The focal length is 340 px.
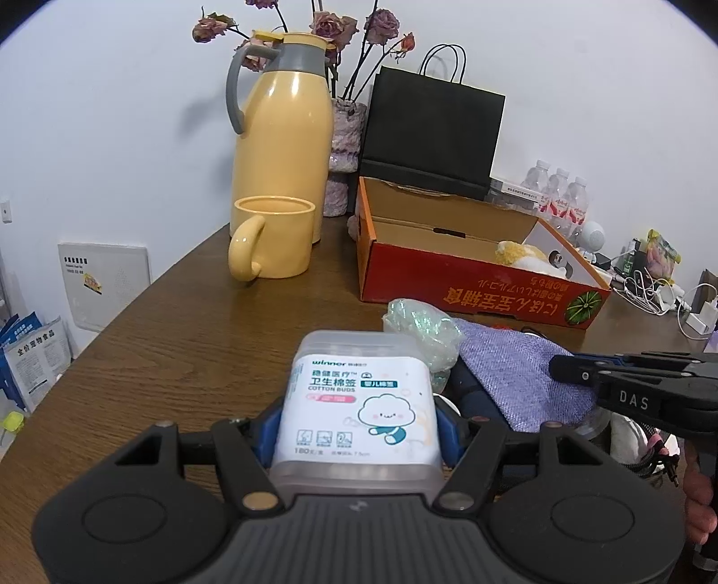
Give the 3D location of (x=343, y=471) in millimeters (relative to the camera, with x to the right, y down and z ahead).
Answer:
(-5, 46, 98)

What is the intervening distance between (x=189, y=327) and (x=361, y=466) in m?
0.222

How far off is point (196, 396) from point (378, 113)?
0.577 meters

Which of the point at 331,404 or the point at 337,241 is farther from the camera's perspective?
the point at 337,241

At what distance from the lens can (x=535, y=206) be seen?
0.589 m

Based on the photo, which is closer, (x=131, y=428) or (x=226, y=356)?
(x=131, y=428)

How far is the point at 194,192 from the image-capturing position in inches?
27.85

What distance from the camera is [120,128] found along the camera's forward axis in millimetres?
598

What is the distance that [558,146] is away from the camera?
0.626 metres

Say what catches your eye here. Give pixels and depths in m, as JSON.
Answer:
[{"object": "pouch", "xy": [516, 373], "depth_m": 0.218}, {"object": "wooden table", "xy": [180, 342], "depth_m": 0.243}]

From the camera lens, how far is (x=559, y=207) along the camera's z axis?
65.9cm

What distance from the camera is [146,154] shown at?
0.646 meters

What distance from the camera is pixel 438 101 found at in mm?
520

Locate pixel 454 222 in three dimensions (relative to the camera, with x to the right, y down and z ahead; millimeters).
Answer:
(157, -169, 521)

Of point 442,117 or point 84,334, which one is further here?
point 84,334

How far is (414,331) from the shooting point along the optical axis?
0.704ft

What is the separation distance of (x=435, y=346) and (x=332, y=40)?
1.663 ft

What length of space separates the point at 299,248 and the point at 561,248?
1.318 ft
